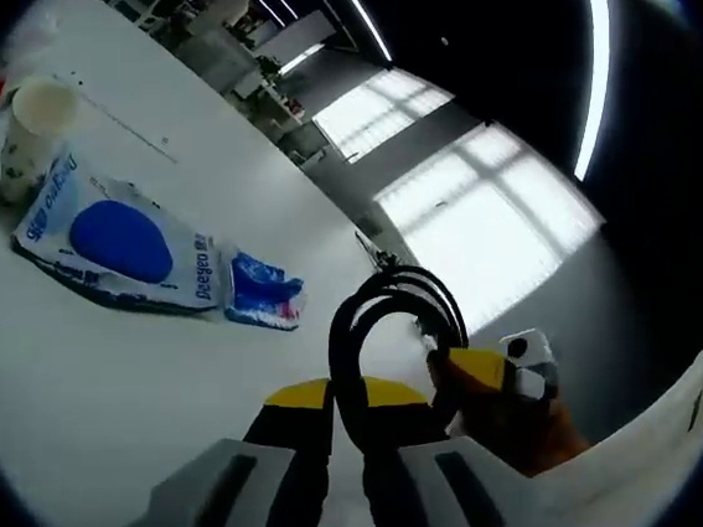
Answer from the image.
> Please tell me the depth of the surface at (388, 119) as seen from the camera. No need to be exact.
327 cm
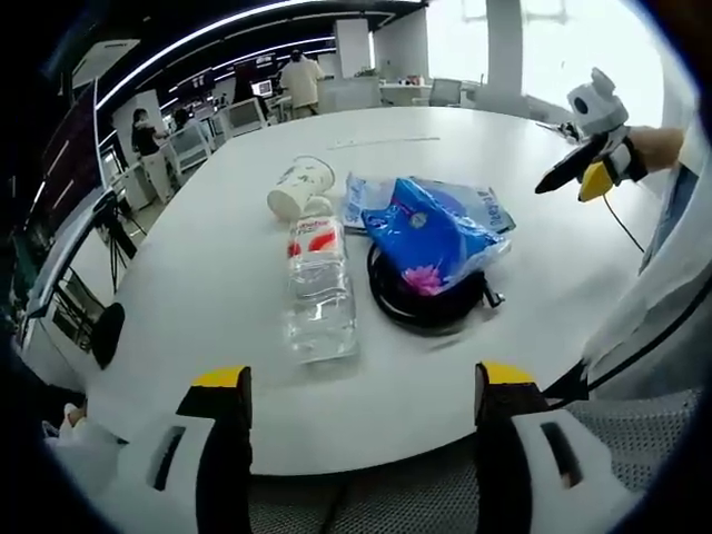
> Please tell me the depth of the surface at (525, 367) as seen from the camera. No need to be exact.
15 cm
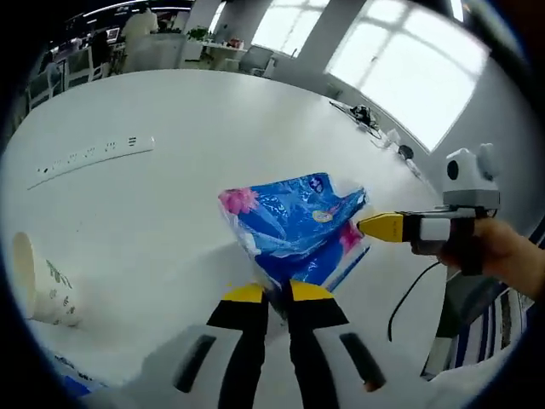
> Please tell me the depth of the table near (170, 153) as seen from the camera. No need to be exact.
22 cm
